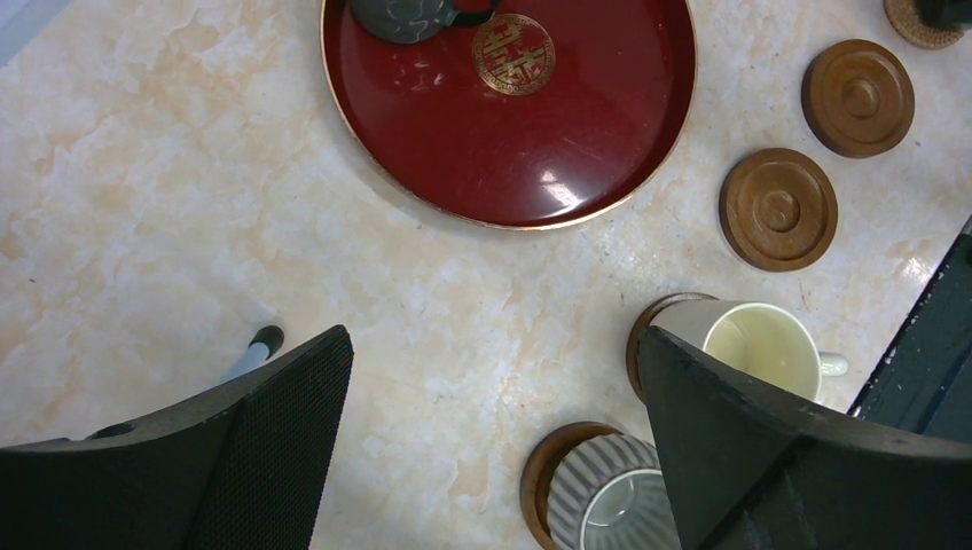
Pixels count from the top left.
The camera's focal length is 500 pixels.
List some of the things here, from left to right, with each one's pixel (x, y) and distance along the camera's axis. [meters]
- round wooden coaster: [540, 466], 0.383 m
- red round tray: [546, 114], 0.410 m
- gray striped cup: [609, 492], 0.382 m
- white mug: [765, 342], 0.371 m
- round wooden coaster: [778, 211], 0.436 m
- round wooden coaster: [859, 99], 0.455 m

